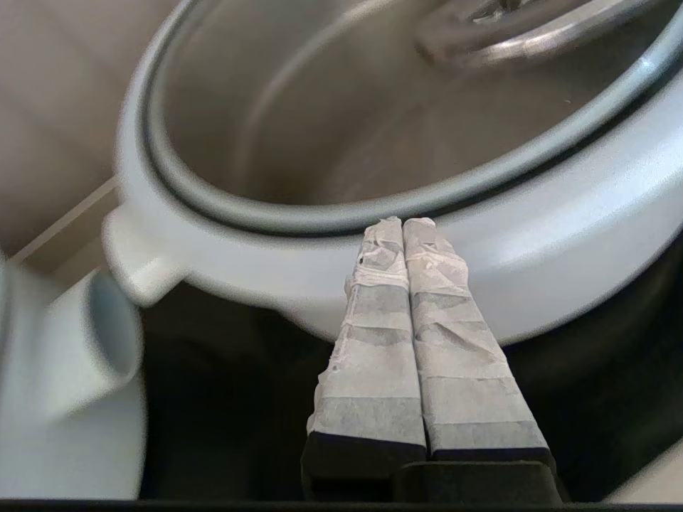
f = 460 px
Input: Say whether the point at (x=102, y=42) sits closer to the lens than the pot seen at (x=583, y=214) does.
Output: Nope
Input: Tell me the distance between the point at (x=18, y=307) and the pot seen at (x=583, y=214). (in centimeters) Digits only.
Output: 27.8
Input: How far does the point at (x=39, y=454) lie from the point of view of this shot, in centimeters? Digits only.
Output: 23.1
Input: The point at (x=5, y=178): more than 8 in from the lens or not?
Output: Yep
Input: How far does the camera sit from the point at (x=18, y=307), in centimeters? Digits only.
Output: 25.7
